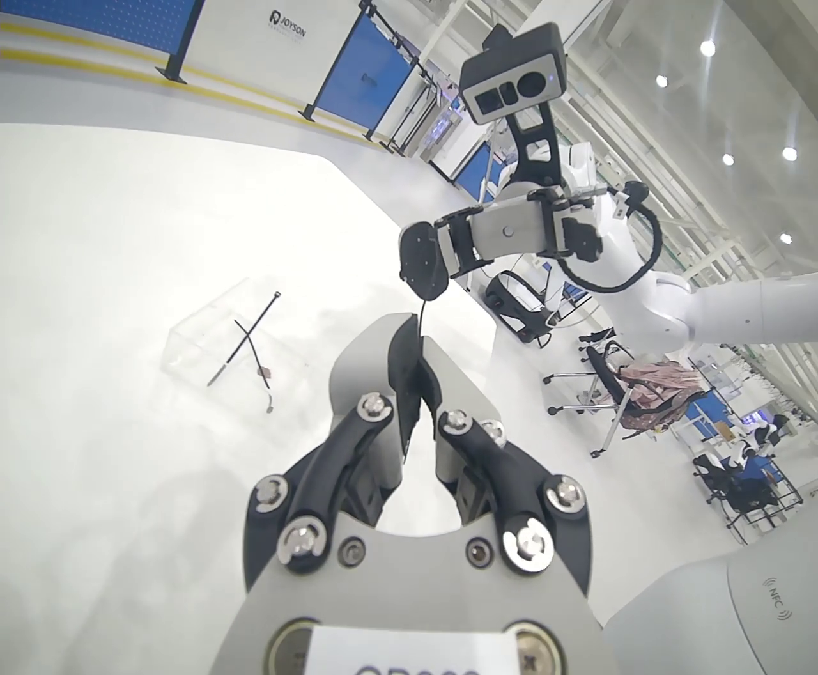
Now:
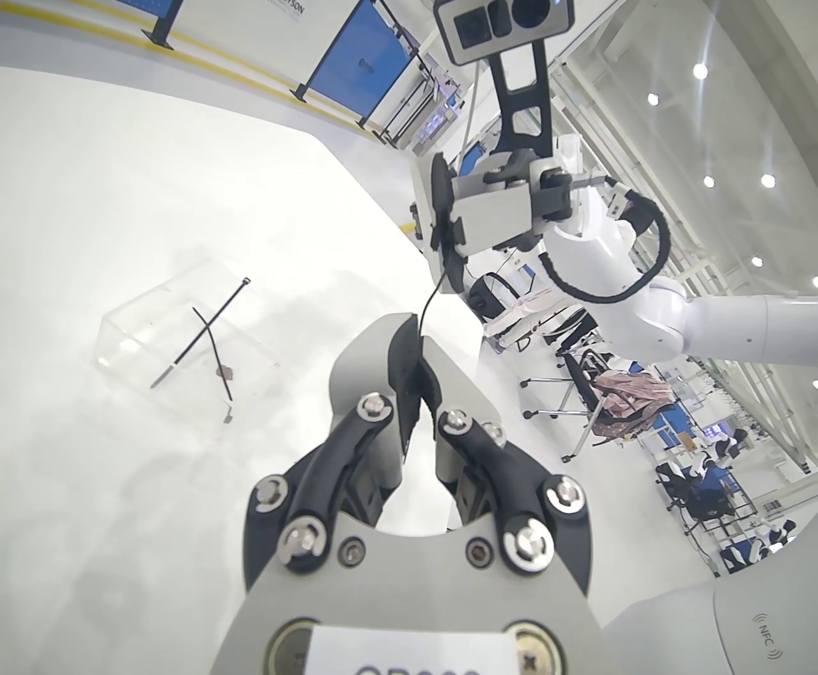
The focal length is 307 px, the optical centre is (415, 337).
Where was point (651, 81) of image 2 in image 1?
[659, 63]
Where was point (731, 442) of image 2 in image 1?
[771, 429]
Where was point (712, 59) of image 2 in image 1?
[720, 35]
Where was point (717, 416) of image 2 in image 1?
[756, 403]
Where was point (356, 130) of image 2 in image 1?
[364, 142]
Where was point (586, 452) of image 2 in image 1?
[615, 446]
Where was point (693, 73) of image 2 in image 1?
[700, 50]
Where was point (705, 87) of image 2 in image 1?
[713, 63]
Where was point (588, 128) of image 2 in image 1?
[597, 116]
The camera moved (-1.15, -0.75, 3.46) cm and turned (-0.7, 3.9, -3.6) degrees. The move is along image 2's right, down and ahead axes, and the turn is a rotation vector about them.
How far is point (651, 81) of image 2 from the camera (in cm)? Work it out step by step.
Same point in image 1: (659, 63)
Lens distortion: too large to triangulate
Depth ≈ 331.1 cm
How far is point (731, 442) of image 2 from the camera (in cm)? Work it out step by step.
Same point in image 1: (771, 429)
Lens distortion: too large to triangulate
Depth ≈ 375.1 cm
